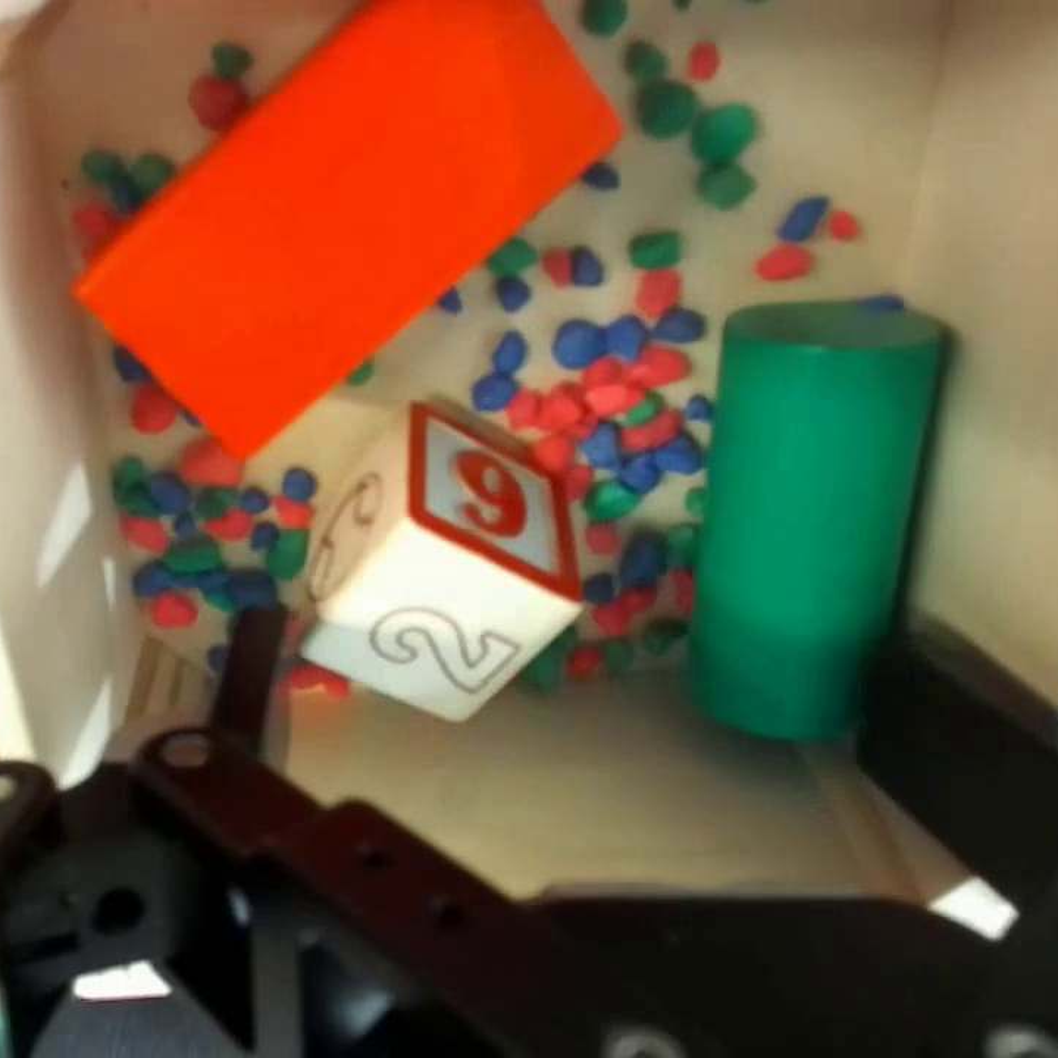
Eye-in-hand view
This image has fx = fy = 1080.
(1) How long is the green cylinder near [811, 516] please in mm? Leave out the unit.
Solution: 66
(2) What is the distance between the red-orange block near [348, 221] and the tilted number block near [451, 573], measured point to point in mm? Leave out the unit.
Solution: 49
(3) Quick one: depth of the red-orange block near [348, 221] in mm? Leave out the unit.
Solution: 137
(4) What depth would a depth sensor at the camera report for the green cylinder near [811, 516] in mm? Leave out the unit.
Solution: 153
